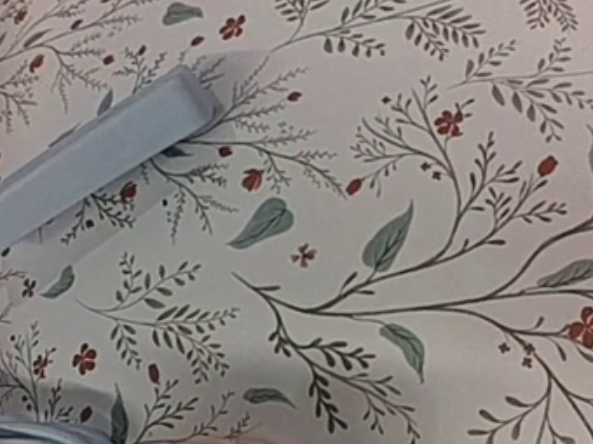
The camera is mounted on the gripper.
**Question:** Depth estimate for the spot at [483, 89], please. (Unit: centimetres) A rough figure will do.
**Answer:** 25 cm.

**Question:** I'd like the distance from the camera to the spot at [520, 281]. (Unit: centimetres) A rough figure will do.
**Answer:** 22 cm.

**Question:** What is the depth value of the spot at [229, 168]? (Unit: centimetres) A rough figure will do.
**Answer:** 30 cm.

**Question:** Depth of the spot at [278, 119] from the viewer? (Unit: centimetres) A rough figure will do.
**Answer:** 29 cm.

